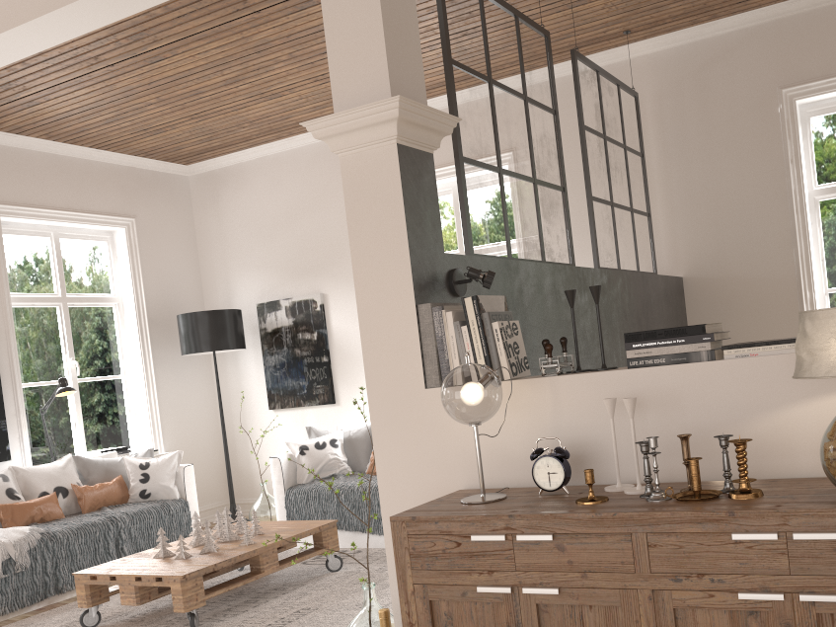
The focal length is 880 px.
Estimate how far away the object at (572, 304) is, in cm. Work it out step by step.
Endpoints: (570, 289), (576, 372)
Physical span ≈ 26.1 cm
Apparent span = √((576 − 570)² + (372 − 289)²) = 83 px
Distance = focal length × physical span / apparent span = 880 × 26.1 / 83 = 276.7 cm
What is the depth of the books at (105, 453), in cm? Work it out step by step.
Endpoints: (86, 454), (130, 451)
Physical span ≈ 34.2 cm
Apparent span = √((130 − 86)² + (454 − 451)²) = 44 px
Distance = focal length × physical span / apparent span = 880 × 34.2 / 44 = 684.0 cm
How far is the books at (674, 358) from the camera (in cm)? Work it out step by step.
Endpoints: (627, 363), (723, 353)
Physical span ≈ 28.2 cm
Apparent span = √((723 − 627)² + (363 − 353)²) = 97 px
Distance = focal length × physical span / apparent span = 880 × 28.2 / 97 = 255.8 cm
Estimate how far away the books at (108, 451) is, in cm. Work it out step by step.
Endpoints: (86, 455), (129, 450)
Physical span ≈ 33.4 cm
Apparent span = √((129 − 86)² + (455 − 450)²) = 43 px
Distance = focal length × physical span / apparent span = 880 × 33.4 / 43 = 683.5 cm
